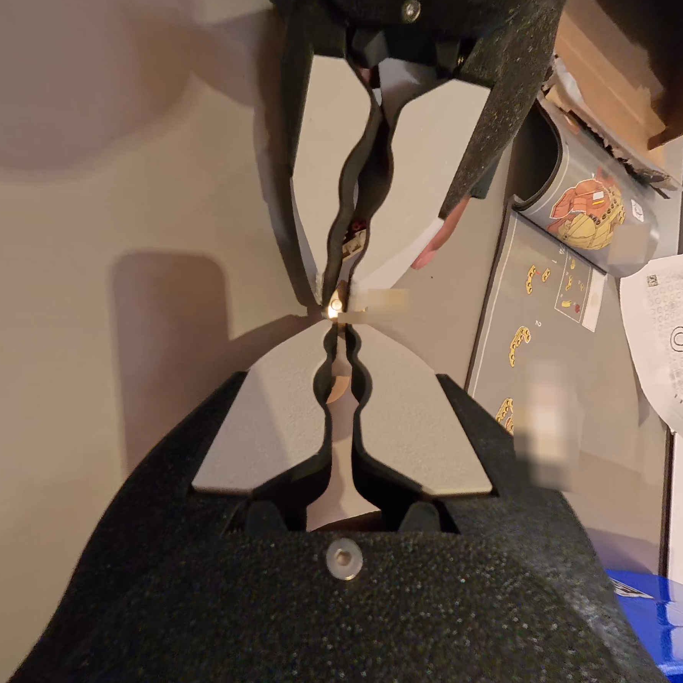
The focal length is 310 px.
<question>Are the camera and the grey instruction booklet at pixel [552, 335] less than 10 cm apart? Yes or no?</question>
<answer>no</answer>
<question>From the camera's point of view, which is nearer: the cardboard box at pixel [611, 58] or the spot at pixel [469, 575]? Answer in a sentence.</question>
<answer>For the cardboard box at pixel [611, 58] versus the spot at pixel [469, 575], closer to the camera is the spot at pixel [469, 575].</answer>
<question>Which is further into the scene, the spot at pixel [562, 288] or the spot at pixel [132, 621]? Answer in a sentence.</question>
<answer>Of the spot at pixel [562, 288] and the spot at pixel [132, 621], the one farther from the camera is the spot at pixel [562, 288].</answer>
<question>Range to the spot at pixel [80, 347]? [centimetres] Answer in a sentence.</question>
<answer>The spot at pixel [80, 347] is at a depth of 13.4 cm.</answer>
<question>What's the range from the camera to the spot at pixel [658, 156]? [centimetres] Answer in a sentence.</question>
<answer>The spot at pixel [658, 156] appears at a camera distance of 32.5 cm.</answer>
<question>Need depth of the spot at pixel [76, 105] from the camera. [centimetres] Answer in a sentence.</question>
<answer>The distance between the camera and the spot at pixel [76, 105] comes out to 14.0 cm.</answer>
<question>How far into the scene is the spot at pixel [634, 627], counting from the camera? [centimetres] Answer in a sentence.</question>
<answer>The estimated depth of the spot at pixel [634, 627] from the camera is 13.7 cm.</answer>
